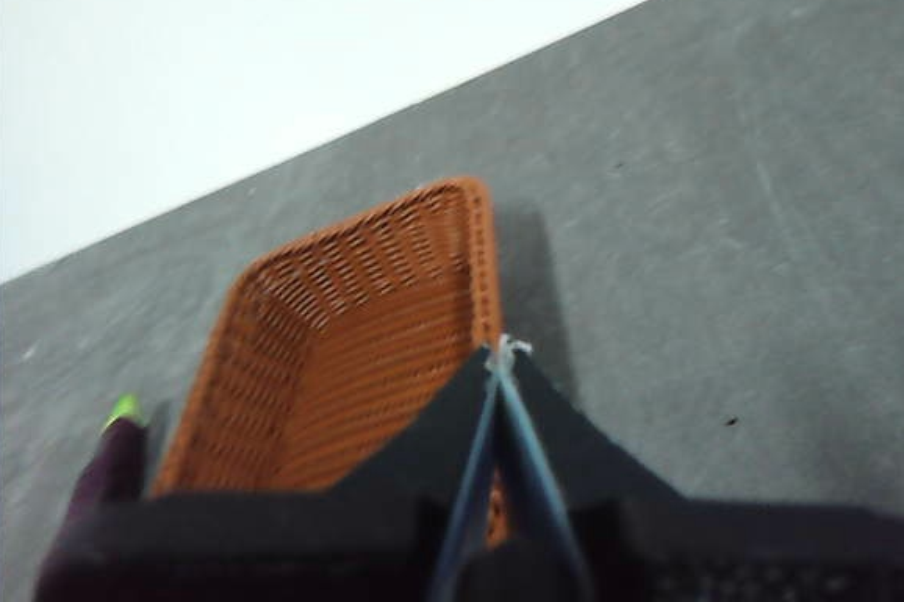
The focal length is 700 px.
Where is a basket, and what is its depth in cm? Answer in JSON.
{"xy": [346, 352], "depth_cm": 45.8}
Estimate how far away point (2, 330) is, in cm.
72.5
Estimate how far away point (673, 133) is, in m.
0.524
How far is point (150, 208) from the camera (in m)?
0.808
